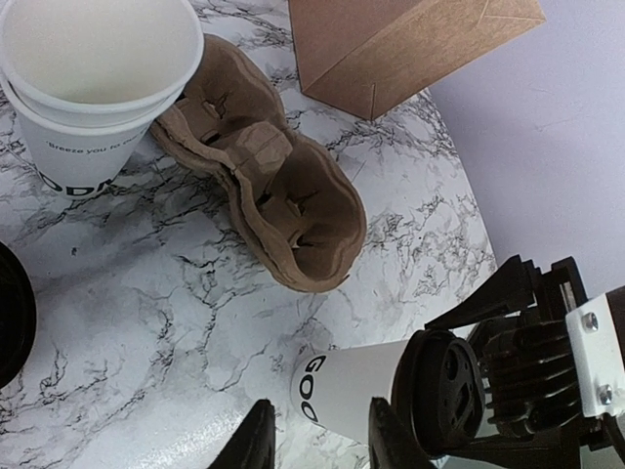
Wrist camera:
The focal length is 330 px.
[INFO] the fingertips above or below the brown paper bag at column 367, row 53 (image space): Below.
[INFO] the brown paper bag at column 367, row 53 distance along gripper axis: 27.5 cm.
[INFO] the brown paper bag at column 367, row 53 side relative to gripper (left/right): Right.
